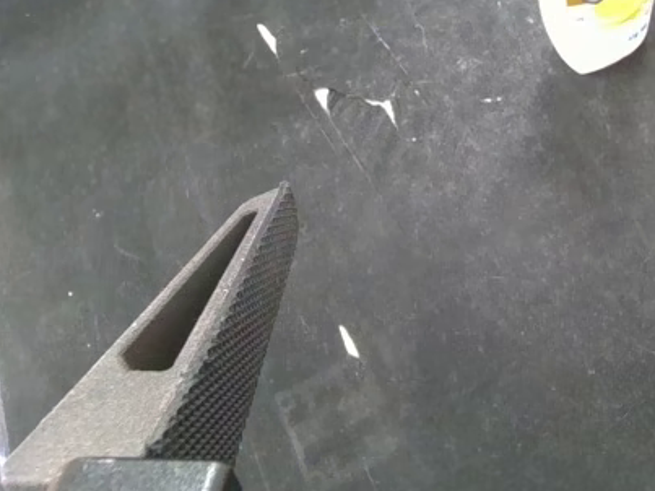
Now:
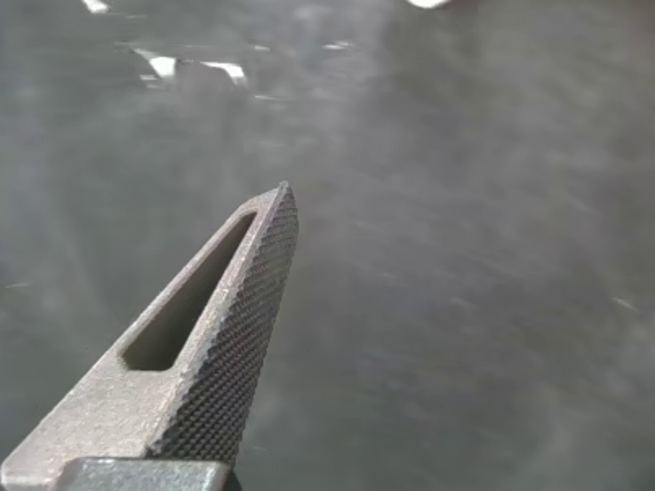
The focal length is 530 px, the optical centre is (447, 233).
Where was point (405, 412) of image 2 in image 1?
[527, 474]
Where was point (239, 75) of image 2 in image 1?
[397, 116]
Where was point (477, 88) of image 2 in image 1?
[629, 158]
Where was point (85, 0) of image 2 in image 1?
[262, 32]
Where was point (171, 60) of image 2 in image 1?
[332, 93]
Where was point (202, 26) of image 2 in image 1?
[365, 67]
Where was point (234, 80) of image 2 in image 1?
[392, 120]
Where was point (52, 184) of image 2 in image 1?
[212, 195]
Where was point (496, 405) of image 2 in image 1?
[623, 486]
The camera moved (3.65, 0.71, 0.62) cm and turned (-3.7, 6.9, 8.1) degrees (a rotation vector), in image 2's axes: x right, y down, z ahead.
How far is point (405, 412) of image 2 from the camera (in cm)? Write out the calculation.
Match in image 1: (527, 474)
Lens distortion: small
Corrected for the turn = (527, 474) rotated by (3.7, -6.9, -8.1) degrees = (491, 422)
Parallax in x = 491 - 405 = 86 px
Pixels from centre = 491 - 447 = 44 px
Depth = (focal length * move right - pixels from centre * move ahead) / parallax = (530 * 3.65 - 44 * 0.62) / 86 = (1934.5 - 27.28) / 86 = 1907.22 / 86 = 22.2 cm
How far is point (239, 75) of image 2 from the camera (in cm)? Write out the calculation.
Match in image 1: (397, 116)
Lens distortion: small
Corrected for the turn = (397, 116) rotated by (3.7, -6.9, -8.1) degrees = (311, 90)
Parallax in x = 311 - 239 = 72 px
Pixels from centre = 311 - 447 = -136 px
Depth = (focal length * move right - pixels from centre * move ahead) / parallax = (530 * 3.65 - (-136) * 0.62) / 72 = (1934.5 - (-84.32)) / 72 = 2018.82 / 72 = 28.0 cm
